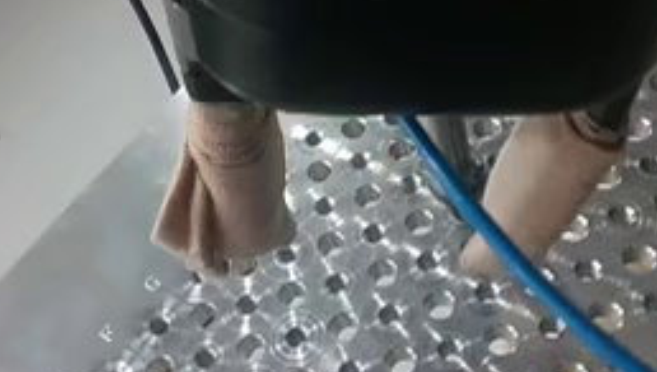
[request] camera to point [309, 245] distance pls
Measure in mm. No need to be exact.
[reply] 242
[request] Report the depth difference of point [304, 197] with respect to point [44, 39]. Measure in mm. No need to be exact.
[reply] -1143
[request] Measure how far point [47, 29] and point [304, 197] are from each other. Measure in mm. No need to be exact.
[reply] 1291
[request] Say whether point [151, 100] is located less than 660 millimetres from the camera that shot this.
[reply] no
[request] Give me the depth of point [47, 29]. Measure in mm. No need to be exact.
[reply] 1409
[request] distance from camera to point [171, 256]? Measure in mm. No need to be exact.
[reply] 252
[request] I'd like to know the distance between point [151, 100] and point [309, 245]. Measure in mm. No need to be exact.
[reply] 1062
